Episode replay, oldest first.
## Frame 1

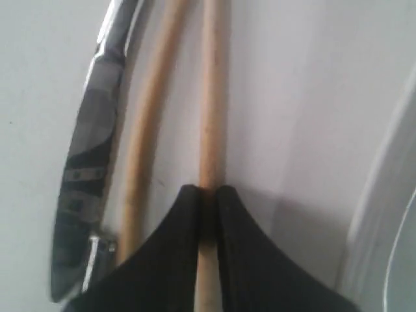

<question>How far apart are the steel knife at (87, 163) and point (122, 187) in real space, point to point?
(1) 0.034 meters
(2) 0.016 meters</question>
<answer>2</answer>
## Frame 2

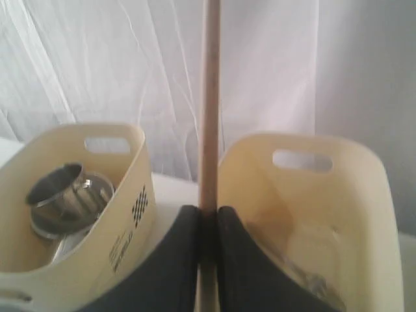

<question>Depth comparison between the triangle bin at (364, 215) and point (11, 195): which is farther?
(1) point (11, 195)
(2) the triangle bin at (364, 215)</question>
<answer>1</answer>
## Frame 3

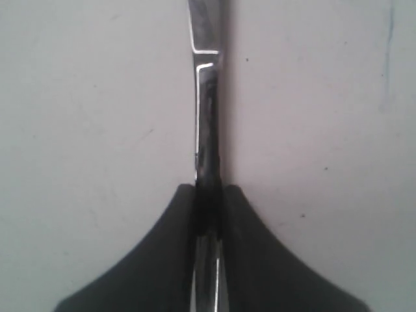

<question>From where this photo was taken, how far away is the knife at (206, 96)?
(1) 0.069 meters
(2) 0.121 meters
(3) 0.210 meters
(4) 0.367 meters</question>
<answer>2</answer>
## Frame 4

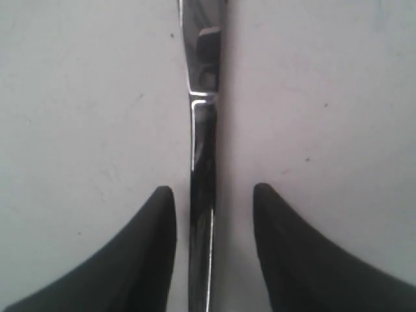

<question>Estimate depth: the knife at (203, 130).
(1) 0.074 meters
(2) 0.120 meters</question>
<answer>2</answer>
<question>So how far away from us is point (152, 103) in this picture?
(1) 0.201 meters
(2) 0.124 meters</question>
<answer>2</answer>
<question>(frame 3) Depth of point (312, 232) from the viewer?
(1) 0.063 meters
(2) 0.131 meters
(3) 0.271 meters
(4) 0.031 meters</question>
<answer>2</answer>
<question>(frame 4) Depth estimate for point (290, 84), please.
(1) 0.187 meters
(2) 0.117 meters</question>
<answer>2</answer>
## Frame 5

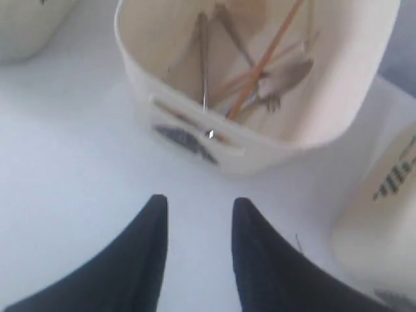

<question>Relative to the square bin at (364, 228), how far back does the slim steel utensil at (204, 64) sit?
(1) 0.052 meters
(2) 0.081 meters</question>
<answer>2</answer>
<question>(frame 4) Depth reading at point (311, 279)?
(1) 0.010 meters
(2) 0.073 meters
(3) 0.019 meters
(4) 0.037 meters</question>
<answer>2</answer>
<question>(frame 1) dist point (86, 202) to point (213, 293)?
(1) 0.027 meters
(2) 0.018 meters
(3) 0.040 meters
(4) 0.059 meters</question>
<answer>4</answer>
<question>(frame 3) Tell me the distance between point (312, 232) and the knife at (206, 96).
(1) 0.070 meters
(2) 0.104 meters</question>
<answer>1</answer>
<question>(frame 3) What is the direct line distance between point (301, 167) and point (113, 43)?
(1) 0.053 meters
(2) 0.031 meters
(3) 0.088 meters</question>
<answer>3</answer>
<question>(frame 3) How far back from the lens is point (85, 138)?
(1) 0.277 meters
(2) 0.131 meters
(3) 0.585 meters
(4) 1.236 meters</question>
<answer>2</answer>
